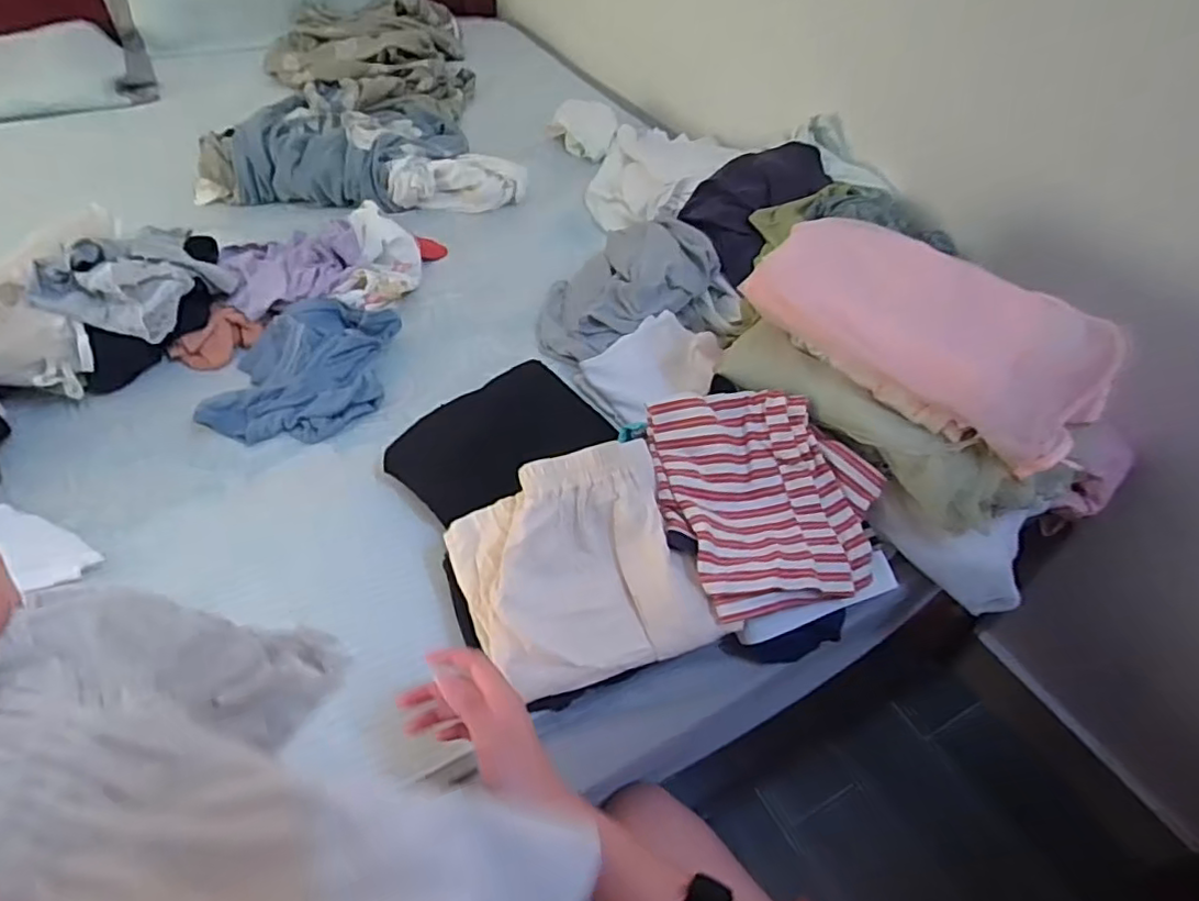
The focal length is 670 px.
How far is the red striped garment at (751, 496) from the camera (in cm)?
62.0
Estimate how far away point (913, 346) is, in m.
0.57
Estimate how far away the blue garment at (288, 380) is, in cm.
81.8
